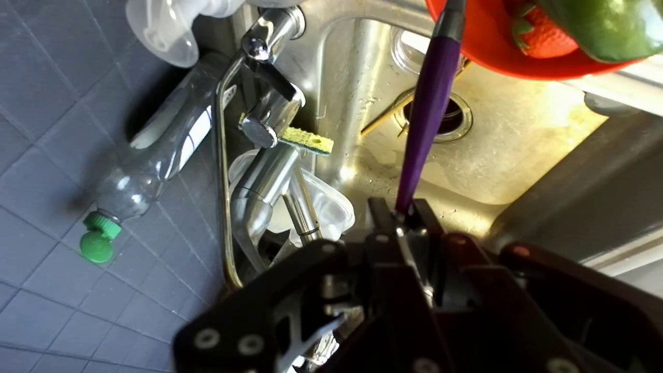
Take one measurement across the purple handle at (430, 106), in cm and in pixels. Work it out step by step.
Real span ~ 1.3 cm
Endpoints: (412, 101), (445, 111)
Span in pixels = sqrt((445 - 412)**2 + (111 - 101)**2) = 34 px
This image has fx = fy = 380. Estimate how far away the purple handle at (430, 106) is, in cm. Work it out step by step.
Depth = focal length * real span / span in pixels = 380 * 1.3 / 34 = 14.5 cm
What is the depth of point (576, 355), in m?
0.073
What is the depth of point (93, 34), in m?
0.317
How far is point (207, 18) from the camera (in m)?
0.395
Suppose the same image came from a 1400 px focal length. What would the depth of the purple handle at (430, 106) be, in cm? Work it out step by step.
Depth = focal length * real span / span in pixels = 1400 * 1.3 / 34 = 53.5 cm
